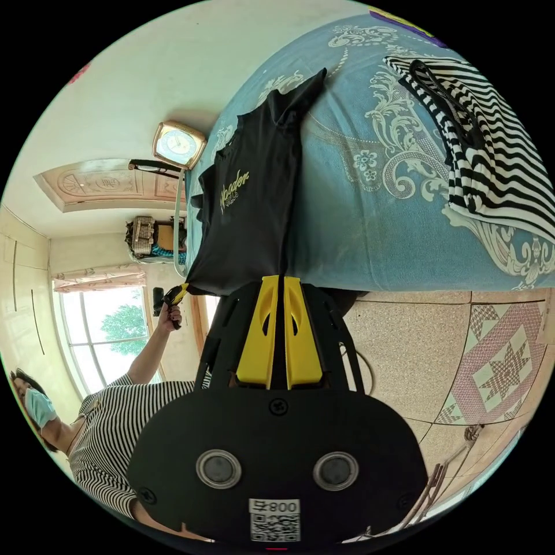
Taking depth into account, point column 137, row 315 and point column 392, row 282 are 154.0 in apart.
The direct distance between point column 353, row 197 and point column 167, row 219 works out to 113.9 in.
In camera coordinates, point column 392, row 282 has a depth of 7.9 in.
